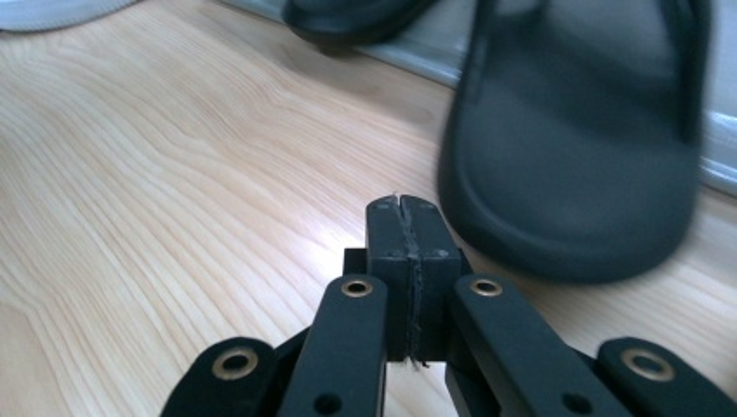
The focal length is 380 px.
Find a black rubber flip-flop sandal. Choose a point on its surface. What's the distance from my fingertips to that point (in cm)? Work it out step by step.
Where the fingertips would meet: pixel (397, 230), depth ≈ 11.2 cm
Black rubber flip-flop sandal: pixel (331, 21), depth ≈ 23.2 cm
Ahead = object depth - fingertip depth = 23.2 - 11.2 = 12.0 cm
Right of the fingertips ≈ -3.1 cm
Down from the fingertips ≈ -12.1 cm
Distance = √(ahead² + right² + down²) = √(12.0² + (-3.1)² + (-12.1)²) = 17.3 cm
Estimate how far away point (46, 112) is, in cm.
27.6
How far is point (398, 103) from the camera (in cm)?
22.6
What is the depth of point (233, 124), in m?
0.237
